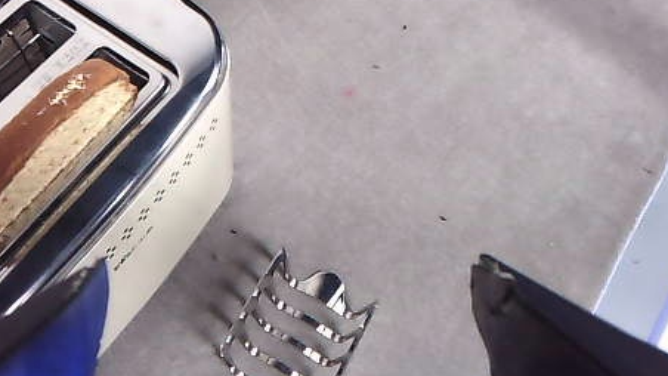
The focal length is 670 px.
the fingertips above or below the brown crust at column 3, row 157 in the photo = below
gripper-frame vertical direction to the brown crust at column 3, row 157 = down
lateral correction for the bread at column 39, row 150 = left
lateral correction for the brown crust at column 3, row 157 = left
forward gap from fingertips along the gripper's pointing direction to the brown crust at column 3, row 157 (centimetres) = 16
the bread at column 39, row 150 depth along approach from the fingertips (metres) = 0.17
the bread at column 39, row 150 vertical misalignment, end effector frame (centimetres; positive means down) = 4
